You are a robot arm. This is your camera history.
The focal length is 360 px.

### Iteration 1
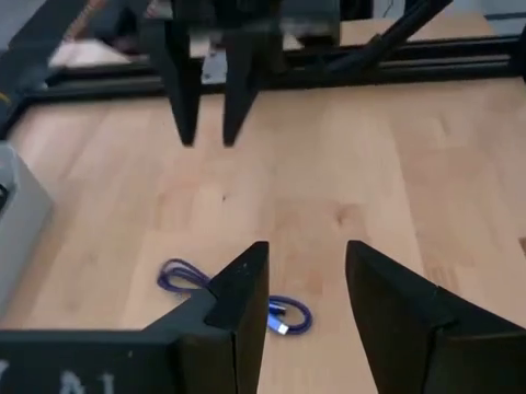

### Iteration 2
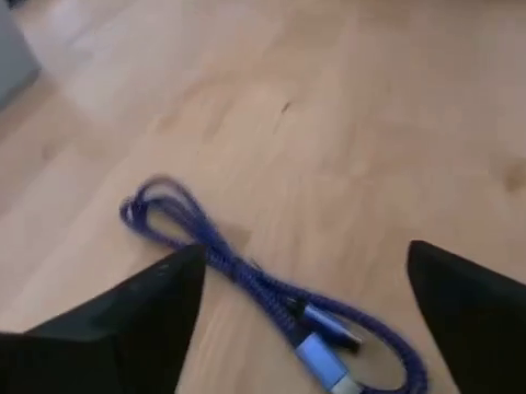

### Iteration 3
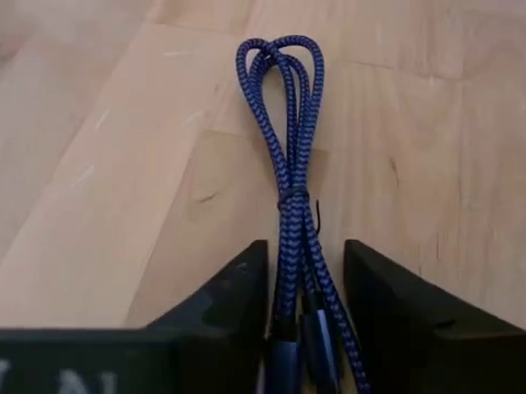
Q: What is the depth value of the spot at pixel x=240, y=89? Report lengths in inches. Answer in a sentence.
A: It's about 5.6 inches away.
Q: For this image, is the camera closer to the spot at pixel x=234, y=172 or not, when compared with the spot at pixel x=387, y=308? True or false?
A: False
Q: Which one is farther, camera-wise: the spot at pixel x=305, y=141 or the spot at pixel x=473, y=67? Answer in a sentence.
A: The spot at pixel x=473, y=67 is deeper.
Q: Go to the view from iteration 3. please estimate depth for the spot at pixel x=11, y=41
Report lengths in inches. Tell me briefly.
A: Looks like 6.3 inches.
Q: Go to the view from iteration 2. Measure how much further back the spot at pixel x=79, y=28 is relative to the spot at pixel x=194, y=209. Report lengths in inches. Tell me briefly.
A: by 6.0 inches
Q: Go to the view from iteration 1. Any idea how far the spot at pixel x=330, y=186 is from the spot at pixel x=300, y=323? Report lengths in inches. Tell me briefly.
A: About 6.1 inches, straight-line.
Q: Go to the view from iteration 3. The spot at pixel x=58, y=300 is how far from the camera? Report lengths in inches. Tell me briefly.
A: 4.3 inches, roughly.
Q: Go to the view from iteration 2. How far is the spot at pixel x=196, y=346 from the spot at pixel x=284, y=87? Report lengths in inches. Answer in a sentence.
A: They're about 6.7 inches apart.
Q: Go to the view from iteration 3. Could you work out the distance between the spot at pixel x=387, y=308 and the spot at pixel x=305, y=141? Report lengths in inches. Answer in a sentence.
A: It comes to 2.3 inches.
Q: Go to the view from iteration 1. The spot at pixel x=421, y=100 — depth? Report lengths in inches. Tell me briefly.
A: 18.3 inches, roughly.
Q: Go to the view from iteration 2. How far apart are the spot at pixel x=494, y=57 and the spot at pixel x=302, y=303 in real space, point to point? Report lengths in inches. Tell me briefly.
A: Around 8.4 inches, point to point.
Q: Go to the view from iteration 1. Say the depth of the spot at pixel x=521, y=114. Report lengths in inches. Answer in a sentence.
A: Its depth is about 16.8 inches.
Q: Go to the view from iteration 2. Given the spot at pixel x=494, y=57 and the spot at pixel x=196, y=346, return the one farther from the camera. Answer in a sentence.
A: The spot at pixel x=494, y=57 is more distant.
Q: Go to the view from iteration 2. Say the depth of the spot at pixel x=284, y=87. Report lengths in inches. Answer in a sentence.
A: That's 9.5 inches.
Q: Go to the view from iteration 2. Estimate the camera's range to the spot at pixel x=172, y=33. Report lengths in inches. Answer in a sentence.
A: It's roughly 12.1 inches from the lens.
